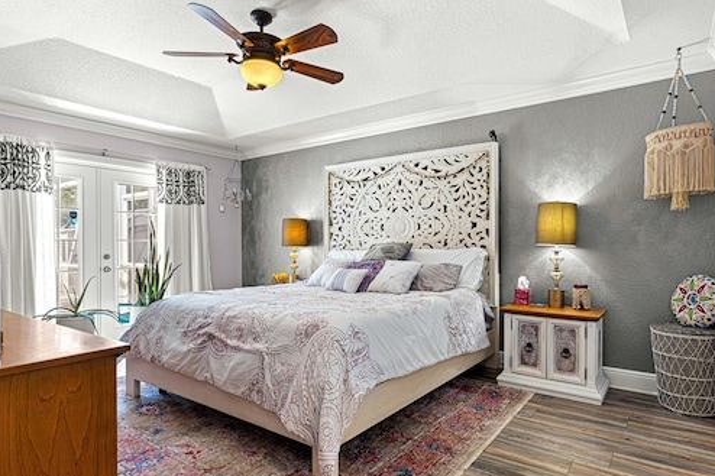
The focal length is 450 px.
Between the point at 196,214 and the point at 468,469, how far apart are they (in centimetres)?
440

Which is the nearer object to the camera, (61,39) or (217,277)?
(61,39)

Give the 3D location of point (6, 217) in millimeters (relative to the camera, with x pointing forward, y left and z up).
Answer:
(4086, 2982, 173)

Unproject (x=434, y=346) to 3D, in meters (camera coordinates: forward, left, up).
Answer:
(2.89, -0.51, -0.70)

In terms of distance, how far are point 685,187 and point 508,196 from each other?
1406 mm

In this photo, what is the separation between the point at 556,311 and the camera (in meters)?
3.21

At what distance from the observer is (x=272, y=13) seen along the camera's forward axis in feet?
9.73

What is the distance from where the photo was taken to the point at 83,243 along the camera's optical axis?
472cm

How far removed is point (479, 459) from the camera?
2.31 metres

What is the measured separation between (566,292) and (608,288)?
0.31 metres

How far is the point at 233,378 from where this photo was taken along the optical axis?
2.51 meters

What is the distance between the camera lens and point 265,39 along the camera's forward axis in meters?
2.64

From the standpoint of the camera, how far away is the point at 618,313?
10.8 feet

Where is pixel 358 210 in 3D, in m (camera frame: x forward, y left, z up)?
(4.88, -0.02, 0.30)

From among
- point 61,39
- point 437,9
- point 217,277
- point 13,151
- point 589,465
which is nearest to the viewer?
point 589,465

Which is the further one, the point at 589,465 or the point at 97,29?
the point at 97,29

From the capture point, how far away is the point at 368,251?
176 inches

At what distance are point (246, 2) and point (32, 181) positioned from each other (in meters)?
2.80

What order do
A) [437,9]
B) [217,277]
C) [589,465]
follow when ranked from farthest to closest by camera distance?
1. [217,277]
2. [437,9]
3. [589,465]

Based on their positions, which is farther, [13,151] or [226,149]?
[226,149]

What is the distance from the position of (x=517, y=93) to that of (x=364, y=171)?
1.77 meters

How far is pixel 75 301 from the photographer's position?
182 inches

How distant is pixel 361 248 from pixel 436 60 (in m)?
2.11
